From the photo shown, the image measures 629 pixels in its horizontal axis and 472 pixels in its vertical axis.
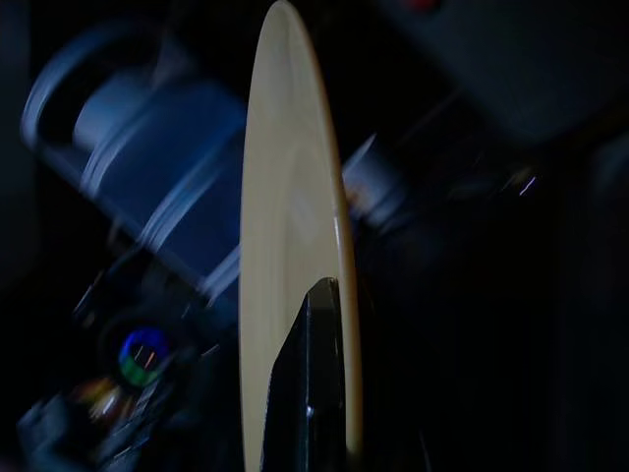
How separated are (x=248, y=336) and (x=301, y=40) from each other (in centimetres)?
18.4

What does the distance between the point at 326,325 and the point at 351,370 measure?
12mm

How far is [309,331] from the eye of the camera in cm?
7.7

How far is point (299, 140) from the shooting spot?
0.160 metres

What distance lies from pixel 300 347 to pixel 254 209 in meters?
0.164

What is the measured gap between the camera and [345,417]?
0.207 ft

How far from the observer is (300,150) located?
16.3 cm

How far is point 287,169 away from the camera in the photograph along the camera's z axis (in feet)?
0.601

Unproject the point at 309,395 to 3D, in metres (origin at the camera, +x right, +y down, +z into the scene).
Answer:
(-0.001, 0.028, 0.067)

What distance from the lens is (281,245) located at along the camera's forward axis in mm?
203

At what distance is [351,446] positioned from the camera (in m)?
0.060

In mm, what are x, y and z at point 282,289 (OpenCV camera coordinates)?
(-17, 30, 203)

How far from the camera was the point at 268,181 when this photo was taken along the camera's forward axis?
210 millimetres

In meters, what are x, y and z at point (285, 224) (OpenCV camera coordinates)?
(-0.015, -0.003, 0.197)

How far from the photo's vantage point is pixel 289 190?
7.29 inches

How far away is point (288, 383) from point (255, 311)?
0.544ft

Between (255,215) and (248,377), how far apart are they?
0.312 ft

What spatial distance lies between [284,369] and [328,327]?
11 millimetres
